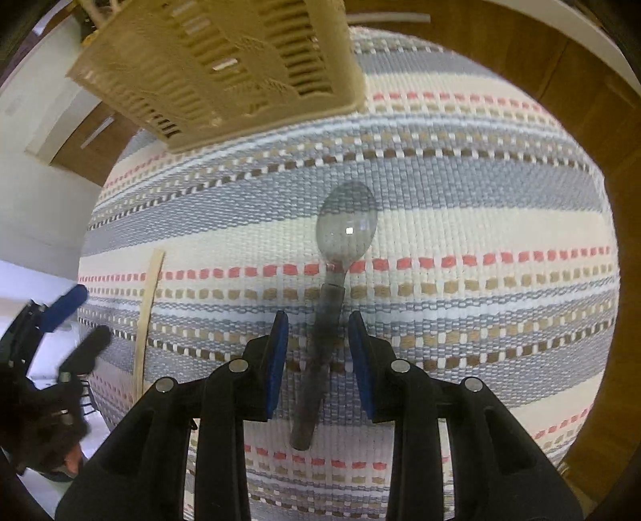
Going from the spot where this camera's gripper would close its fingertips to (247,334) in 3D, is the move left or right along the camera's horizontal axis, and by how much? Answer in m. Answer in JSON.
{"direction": "left", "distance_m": 0.046}

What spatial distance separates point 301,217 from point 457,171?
10.3 cm

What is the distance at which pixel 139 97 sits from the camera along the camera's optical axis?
0.11 m

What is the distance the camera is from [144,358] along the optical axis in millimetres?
165

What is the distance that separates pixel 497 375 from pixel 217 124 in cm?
25.9

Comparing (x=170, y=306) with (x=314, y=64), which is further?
(x=170, y=306)

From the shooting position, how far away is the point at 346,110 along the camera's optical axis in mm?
150

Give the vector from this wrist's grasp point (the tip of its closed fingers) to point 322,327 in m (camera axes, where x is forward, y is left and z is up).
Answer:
(0.001, 0.000, 0.000)

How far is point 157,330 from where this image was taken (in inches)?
6.47

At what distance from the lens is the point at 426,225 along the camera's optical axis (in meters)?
0.13

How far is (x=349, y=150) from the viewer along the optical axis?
14.8 centimetres

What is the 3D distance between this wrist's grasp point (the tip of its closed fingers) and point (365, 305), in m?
0.03

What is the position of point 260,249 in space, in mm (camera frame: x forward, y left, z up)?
(151, 37, 7)

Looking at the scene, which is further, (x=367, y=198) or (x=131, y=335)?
(x=131, y=335)

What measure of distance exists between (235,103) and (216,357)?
0.575 feet

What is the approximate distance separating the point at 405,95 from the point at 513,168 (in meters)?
0.09

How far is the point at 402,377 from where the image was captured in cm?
7.1

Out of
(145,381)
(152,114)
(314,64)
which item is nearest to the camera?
(314,64)

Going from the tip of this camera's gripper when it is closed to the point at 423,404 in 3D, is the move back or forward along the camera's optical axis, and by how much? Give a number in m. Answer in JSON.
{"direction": "back", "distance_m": 0.071}

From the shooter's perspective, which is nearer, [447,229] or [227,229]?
[447,229]

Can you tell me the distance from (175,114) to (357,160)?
0.14 m

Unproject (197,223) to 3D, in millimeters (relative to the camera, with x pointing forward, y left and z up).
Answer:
(169, 93, 28)

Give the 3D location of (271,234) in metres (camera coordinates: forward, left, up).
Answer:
(0.151, 0.030, 0.016)

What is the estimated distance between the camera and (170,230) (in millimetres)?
177

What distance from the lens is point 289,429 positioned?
5.03 inches

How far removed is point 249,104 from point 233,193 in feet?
0.22

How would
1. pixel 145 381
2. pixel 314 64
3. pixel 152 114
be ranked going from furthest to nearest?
pixel 145 381, pixel 152 114, pixel 314 64
